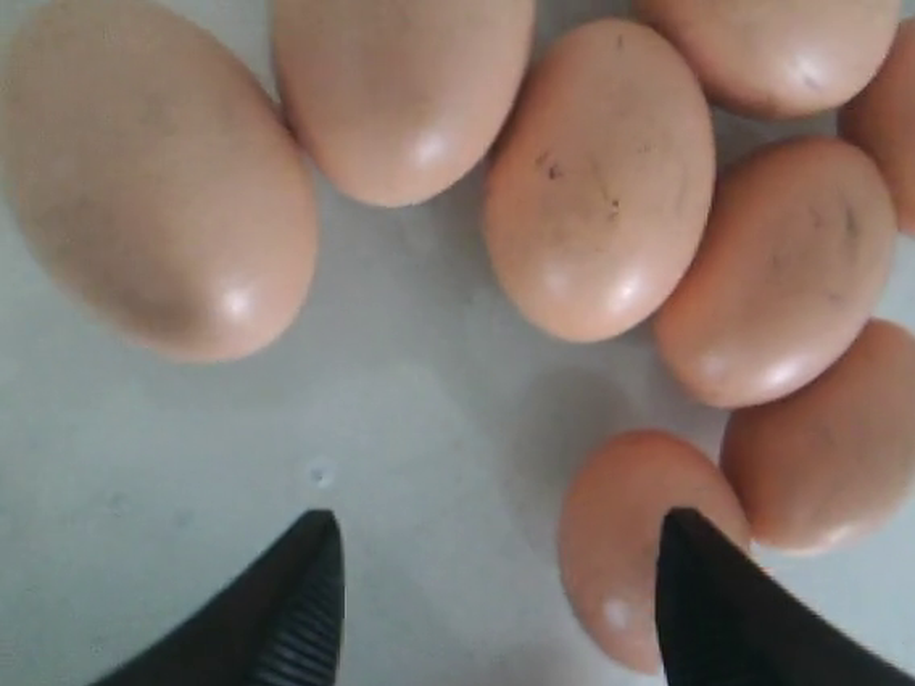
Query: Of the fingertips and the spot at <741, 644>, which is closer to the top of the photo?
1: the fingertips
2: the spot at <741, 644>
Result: 1
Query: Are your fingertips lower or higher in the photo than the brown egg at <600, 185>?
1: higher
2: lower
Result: 2
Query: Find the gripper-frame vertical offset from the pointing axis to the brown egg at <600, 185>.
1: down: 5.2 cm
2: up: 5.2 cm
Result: 2
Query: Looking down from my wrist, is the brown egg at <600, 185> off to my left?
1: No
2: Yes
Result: 1
